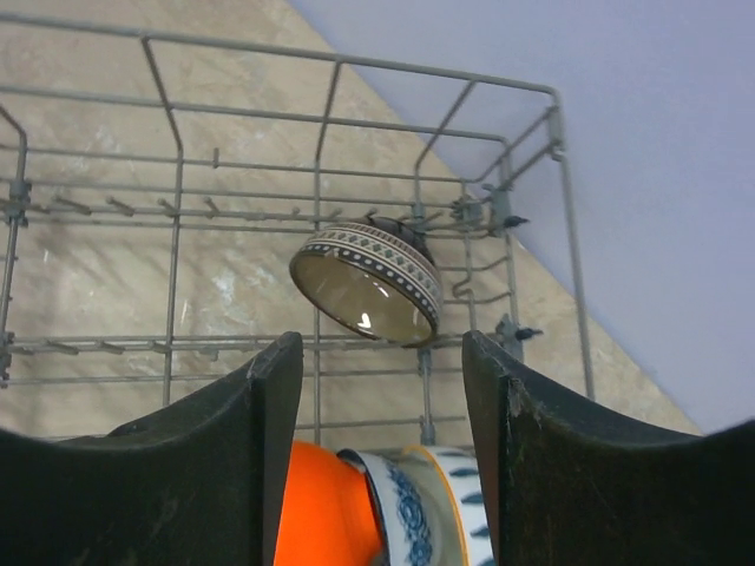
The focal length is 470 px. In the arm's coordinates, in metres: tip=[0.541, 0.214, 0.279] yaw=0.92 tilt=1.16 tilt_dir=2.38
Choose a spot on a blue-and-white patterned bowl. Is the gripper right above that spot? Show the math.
Blue-and-white patterned bowl: at (409, 524)
Going straight down, the gripper lands at: (308, 381)
Offset right in the image ≈ 0.051 m
Offset up in the image ≈ -0.087 m
Image right, in the arm's axes = (cos(yaw), sin(yaw)) = (cos(0.92), sin(0.92)) = (0.606, 0.796)
Image up, in the arm's axes = (-sin(yaw), cos(yaw)) = (-0.796, 0.606)
Move = offset right * image right + offset up * image up = 0.051 * (0.606, 0.796) + (-0.087) * (-0.796, 0.606) = (0.100, -0.012) m
Goal = tip + move = (0.541, 0.214) + (0.100, -0.012) = (0.641, 0.202) m
Distance to move = sqrt(0.100^2 + (-0.012)^2) = 0.101 m
Lined up (within 0.02 m)? 0.101 >= 0.02, so no
